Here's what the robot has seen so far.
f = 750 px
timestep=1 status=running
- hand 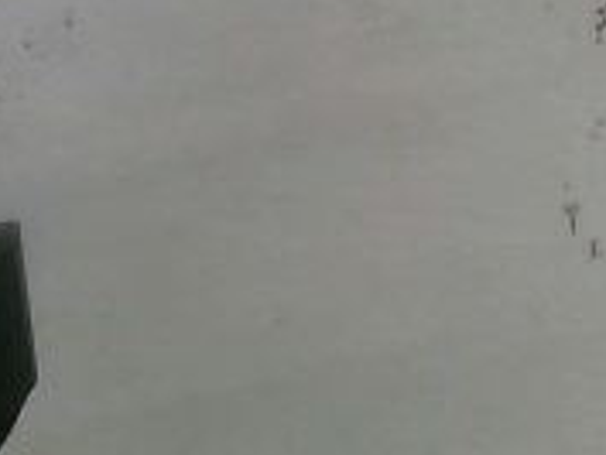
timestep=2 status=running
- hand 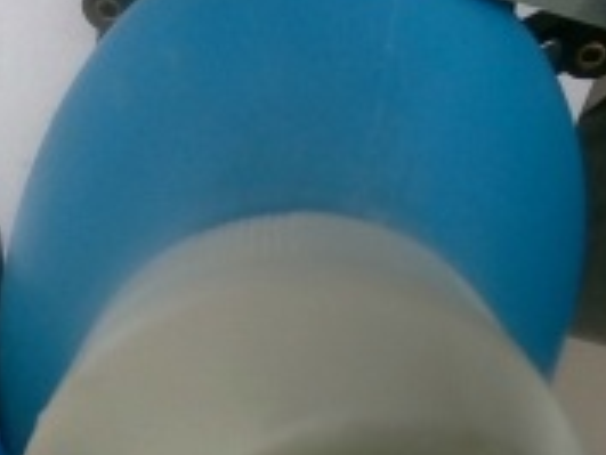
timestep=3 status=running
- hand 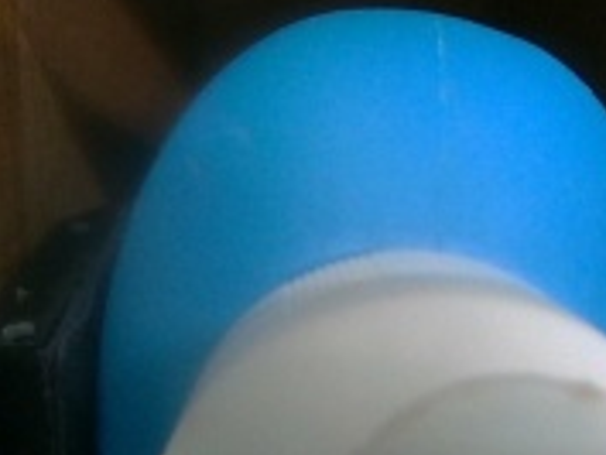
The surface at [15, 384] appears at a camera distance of 6 centimeters.
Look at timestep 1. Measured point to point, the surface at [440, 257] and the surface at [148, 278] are 7 centimeters apart.
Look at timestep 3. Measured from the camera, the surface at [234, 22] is 22 centimeters away.
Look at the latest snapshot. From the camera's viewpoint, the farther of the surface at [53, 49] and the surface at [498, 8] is the surface at [498, 8].
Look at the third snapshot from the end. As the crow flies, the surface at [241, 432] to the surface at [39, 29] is 11 centimeters.
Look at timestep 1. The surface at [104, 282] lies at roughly 18 centimeters from the camera.
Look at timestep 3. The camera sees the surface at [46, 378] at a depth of 6 centimeters.
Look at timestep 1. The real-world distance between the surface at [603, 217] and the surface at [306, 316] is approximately 7 centimeters.
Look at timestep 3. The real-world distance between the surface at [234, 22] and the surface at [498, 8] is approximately 8 centimeters.
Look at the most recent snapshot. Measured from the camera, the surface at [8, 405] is 7 centimeters away.
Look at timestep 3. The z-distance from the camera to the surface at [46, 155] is 9 centimeters.
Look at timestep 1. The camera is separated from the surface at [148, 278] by 18 centimeters.
